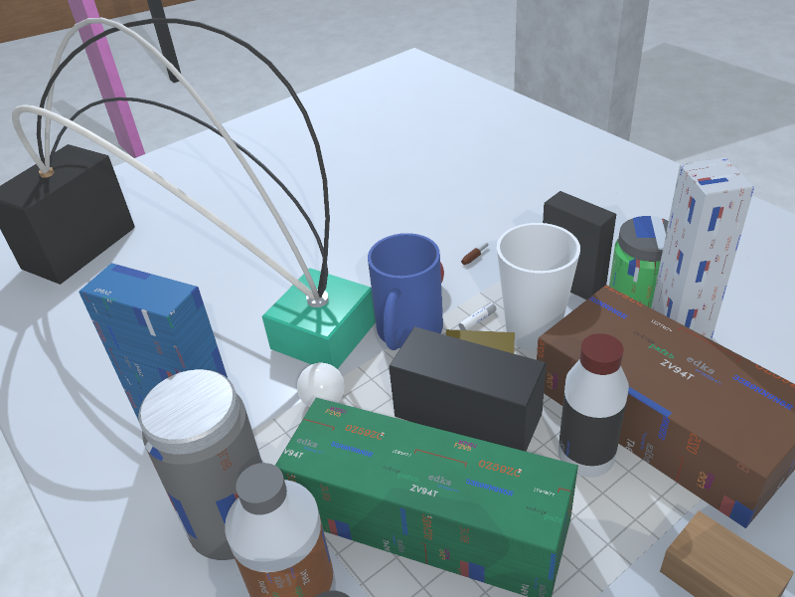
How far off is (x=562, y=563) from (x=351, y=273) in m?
0.398

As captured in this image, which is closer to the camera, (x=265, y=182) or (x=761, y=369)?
(x=761, y=369)

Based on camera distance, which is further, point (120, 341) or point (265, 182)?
point (265, 182)

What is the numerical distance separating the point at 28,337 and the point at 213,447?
0.402 meters

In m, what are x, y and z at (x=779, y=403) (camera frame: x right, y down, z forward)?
(0.292, 0.080, 0.574)

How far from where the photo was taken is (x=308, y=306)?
72.5 cm

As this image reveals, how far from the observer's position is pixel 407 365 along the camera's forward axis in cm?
63.1

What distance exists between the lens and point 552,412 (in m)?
0.667

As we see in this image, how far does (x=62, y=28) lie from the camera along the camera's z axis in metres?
3.232

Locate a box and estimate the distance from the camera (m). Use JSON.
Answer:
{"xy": [687, 403], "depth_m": 0.581}

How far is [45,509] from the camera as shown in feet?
2.063

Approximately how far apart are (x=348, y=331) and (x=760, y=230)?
482mm

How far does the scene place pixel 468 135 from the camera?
1.048m

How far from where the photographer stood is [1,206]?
31.92 inches

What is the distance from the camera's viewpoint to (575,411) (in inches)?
22.51

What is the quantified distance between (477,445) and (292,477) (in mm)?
139

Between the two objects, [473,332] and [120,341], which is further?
[473,332]

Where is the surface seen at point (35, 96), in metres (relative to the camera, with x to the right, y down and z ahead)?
(-1.323, -0.739, 2.742)
